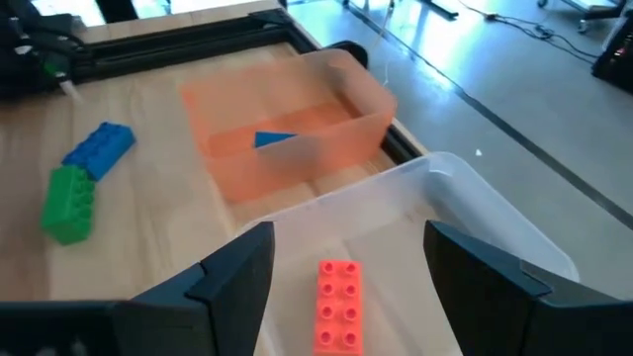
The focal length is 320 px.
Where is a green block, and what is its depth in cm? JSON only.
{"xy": [66, 214], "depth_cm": 25.2}
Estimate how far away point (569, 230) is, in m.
1.310
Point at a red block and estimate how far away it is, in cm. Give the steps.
Location: (339, 300)
Edge pixels: (316, 308), (361, 308)
Size in the image = 361 - 316 = 45 px
Real size ~ 3.0 cm
Distance from the camera = focal length * real size / size in the image = 320 * 3.0 / 45 = 21.3 cm
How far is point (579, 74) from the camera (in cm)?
216.9
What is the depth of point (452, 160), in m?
0.256
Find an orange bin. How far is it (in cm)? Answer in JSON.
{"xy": [311, 95], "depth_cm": 39.8}
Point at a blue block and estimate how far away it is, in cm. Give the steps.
Location: (95, 154)
Edge pixels: (88, 138), (114, 163)
Size in the image = sqrt((114 - 88)**2 + (163 - 138)**2) = 36 px
Real size ~ 3.6 cm
Distance from the camera = focal length * real size / size in the image = 320 * 3.6 / 36 = 32.0 cm
